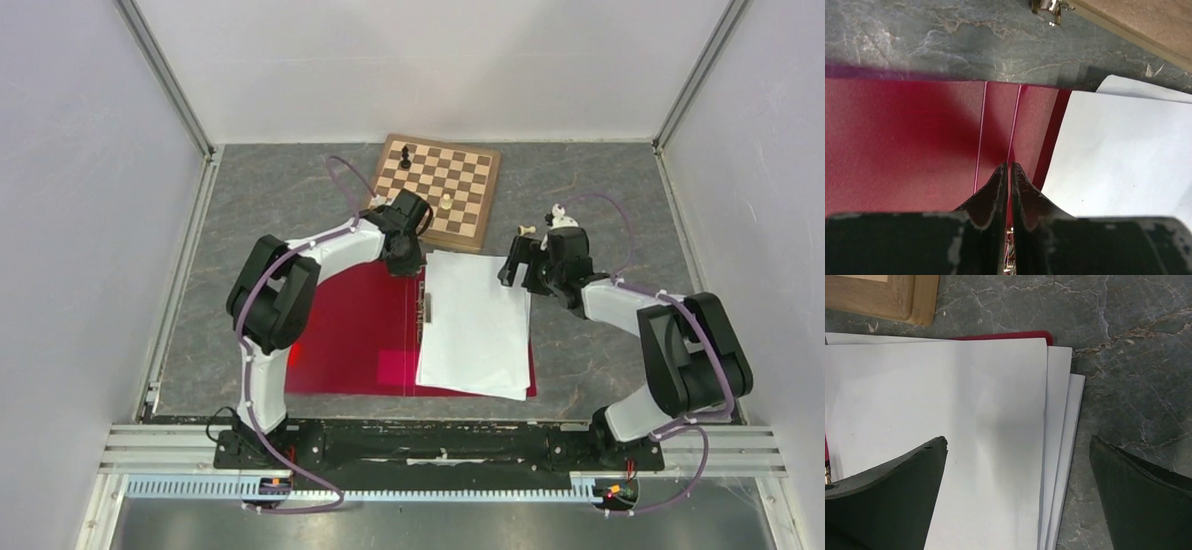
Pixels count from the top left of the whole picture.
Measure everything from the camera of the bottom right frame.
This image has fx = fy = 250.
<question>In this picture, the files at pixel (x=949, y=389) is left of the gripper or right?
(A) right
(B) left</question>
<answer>B</answer>
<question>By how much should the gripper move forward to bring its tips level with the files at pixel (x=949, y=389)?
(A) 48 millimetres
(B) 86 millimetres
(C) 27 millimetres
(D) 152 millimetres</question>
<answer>A</answer>
